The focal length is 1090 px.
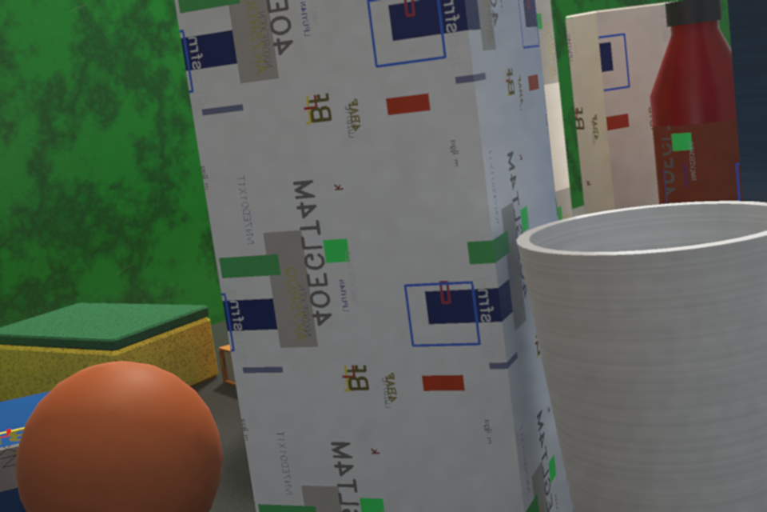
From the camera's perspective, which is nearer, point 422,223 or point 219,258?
point 422,223

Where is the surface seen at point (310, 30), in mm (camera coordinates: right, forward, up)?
(-18, 274, 57)

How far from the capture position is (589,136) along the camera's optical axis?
0.721 m

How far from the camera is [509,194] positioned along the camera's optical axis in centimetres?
28.3

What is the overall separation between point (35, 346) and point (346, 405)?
0.319 metres

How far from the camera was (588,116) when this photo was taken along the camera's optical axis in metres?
0.718

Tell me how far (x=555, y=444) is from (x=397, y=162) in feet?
0.322

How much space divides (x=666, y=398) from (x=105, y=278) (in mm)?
840

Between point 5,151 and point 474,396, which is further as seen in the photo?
point 5,151

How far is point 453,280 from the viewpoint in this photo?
10.77 inches

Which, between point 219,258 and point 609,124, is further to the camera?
point 609,124

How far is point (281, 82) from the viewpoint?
0.920ft

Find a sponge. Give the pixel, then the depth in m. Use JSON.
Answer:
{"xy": [104, 340], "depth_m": 0.530}

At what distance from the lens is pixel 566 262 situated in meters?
0.238

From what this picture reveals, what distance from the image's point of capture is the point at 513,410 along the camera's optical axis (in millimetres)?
276

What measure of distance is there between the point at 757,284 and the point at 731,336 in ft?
0.040

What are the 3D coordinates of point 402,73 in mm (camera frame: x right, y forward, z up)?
(5, 268, 45)

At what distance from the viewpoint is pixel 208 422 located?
14.03 inches
